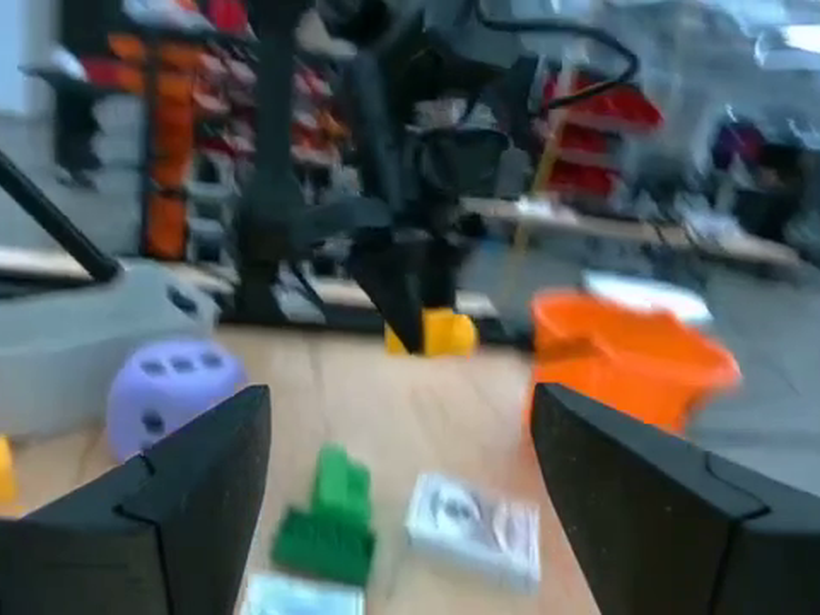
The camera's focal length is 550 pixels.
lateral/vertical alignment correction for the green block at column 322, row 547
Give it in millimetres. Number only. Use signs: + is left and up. (26, -202)
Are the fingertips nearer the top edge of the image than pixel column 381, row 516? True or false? True.
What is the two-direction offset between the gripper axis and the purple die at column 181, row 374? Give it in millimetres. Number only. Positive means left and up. (125, -122)
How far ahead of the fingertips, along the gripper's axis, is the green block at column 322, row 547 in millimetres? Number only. 173
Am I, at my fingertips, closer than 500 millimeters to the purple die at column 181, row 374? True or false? True.
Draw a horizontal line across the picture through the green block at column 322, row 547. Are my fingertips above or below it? Above.
